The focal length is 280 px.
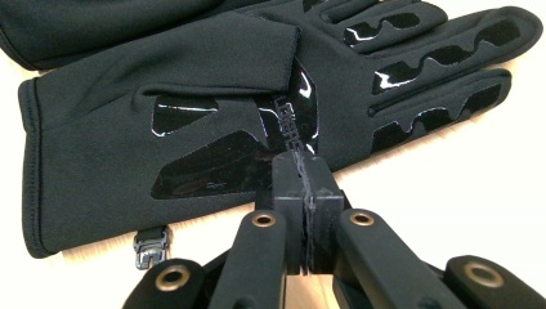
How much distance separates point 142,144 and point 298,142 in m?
0.070

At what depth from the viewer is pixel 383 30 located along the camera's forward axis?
15.2 centimetres

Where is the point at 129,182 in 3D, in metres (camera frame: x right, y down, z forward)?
(-0.061, 0.012, 0.119)

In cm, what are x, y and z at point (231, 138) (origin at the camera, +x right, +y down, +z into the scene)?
(-1.9, -0.7, 13.0)

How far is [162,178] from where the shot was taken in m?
0.120

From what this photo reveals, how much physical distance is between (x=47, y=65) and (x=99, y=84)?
62mm

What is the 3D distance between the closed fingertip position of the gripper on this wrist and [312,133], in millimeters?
27

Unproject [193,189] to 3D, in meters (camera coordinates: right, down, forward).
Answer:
(-0.033, 0.015, 0.118)

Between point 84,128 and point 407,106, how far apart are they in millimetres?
150

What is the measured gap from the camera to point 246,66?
14.0 cm

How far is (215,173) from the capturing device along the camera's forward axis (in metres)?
0.121

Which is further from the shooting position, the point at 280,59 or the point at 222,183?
the point at 280,59

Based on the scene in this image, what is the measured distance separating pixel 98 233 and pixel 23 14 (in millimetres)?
142

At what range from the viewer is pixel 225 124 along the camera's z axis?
0.436ft

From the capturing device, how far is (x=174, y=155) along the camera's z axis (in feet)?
0.408

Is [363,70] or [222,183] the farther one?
[363,70]

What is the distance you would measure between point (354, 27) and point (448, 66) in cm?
5.3

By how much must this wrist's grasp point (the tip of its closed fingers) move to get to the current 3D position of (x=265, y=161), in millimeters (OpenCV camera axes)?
(-12, -3, 12)

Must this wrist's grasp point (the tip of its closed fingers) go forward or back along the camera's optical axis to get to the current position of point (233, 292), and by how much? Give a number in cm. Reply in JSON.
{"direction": "back", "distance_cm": 6.5}

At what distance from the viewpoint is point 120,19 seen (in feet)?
0.531

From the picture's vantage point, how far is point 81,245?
121 mm

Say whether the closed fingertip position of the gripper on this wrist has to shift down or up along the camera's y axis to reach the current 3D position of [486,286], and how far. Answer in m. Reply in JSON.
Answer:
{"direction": "down", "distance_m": 0.018}

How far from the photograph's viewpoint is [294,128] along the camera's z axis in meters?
0.132

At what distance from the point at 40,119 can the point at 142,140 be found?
2.18 inches
